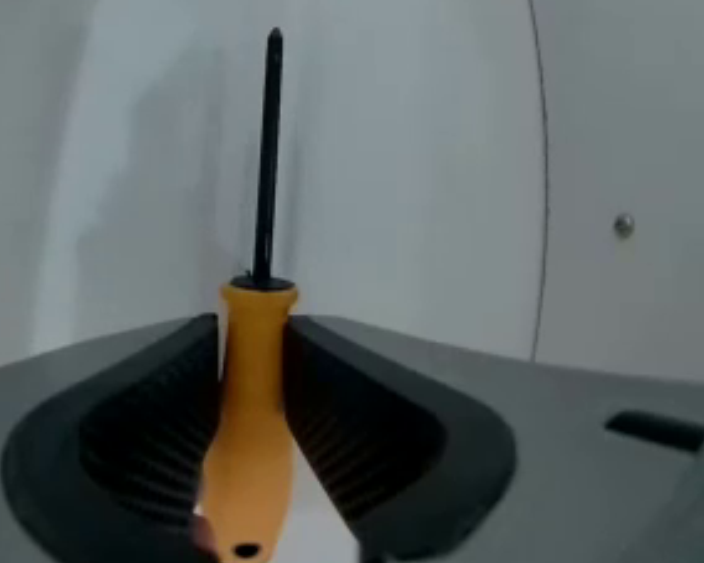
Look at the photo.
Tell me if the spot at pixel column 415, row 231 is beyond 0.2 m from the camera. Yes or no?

no

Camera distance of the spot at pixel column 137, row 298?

approx. 0.113 m

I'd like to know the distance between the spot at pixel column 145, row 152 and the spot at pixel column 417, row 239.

approx. 0.097 m

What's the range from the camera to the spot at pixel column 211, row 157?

approx. 0.110 m

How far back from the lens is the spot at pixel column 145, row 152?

approx. 0.104 m

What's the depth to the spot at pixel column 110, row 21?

approx. 0.090 m

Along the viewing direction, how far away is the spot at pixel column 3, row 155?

approx. 0.089 m

